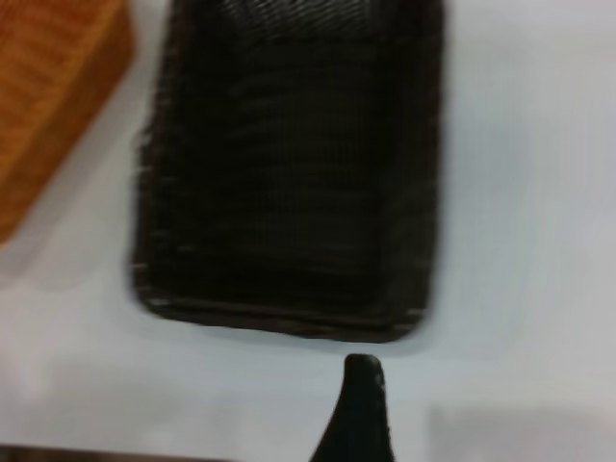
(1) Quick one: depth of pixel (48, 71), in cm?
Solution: Pixel (48, 71) sits about 58.7 centimetres away.
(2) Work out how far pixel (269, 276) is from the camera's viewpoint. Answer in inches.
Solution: About 19.5 inches from the camera.
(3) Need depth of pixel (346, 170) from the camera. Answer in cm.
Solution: That's 51.4 centimetres.
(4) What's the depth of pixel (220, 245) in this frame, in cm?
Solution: Looks like 50.6 centimetres.
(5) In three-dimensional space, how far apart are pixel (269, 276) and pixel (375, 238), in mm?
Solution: About 95 millimetres.
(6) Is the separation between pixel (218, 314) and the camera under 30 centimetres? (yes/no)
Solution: no
